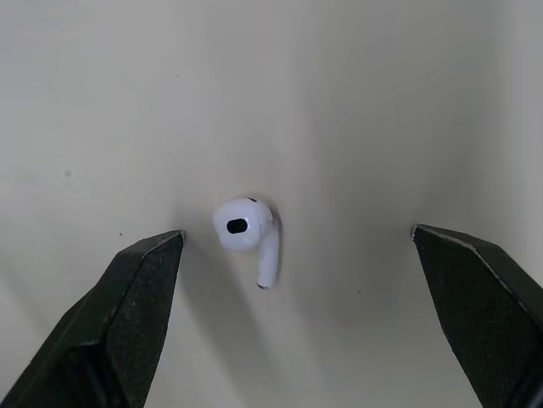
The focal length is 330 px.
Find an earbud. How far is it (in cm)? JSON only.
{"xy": [246, 225], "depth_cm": 9.5}
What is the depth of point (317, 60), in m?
0.09
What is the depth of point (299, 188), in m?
0.10
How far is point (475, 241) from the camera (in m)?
0.08
